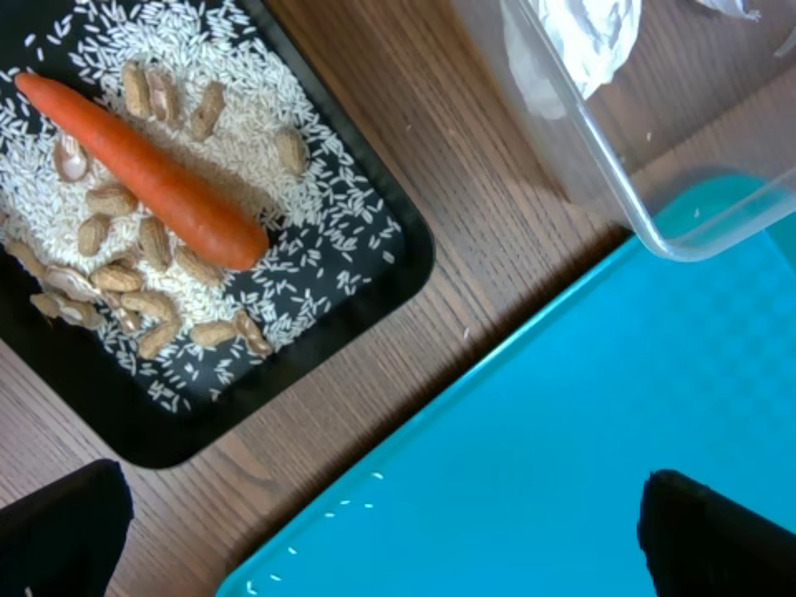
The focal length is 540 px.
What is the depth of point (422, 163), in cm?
27.5
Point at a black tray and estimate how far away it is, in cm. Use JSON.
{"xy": [150, 436], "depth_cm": 28.2}
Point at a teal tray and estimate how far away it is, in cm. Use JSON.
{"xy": [718, 370], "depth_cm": 31.0}
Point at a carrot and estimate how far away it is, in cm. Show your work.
Position in the image: (198, 213)
Edge pixels: (52, 80), (254, 262)
Size in the image = sqrt((254 - 52)^2 + (262 - 80)^2) = 272 px
Actual size ≈ 12.3 cm
Distance = focal length * actual size / size in the image = 540 * 12.3 / 272 = 24.4 cm
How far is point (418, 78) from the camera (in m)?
0.27
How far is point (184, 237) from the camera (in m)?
0.25
